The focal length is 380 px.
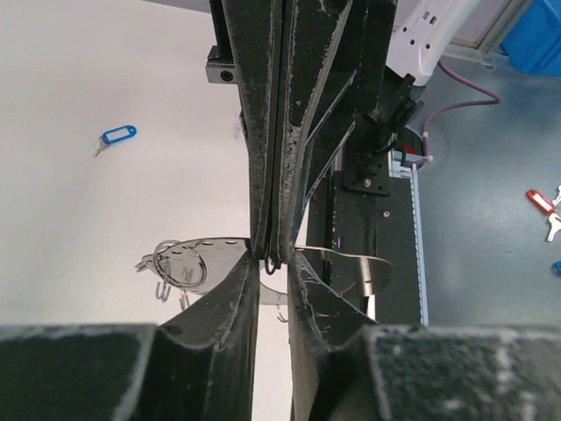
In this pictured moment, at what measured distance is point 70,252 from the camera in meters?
0.454

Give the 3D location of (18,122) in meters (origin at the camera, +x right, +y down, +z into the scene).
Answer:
(-0.375, -0.126, 0.531)

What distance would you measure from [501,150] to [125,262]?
0.617 m

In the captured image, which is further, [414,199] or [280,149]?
[414,199]

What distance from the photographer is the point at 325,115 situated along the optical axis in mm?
134

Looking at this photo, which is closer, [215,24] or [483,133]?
[215,24]

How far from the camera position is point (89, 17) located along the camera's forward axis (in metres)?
0.652

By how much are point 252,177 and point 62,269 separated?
0.418 meters

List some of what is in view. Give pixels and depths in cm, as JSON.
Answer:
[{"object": "oblong blue plastic tag", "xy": [117, 135], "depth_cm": 54.2}]

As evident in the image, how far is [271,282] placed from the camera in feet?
1.537

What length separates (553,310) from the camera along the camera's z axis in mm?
508

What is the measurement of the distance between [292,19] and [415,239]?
46.7 centimetres

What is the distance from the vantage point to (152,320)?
0.430 m

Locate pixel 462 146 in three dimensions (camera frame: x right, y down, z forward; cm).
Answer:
(30.4, -10.8, 63.2)

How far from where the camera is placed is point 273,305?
46.1 centimetres

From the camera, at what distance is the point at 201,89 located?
61.1cm

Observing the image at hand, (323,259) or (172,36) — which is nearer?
(323,259)

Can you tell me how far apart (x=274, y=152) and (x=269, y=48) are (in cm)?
3.1
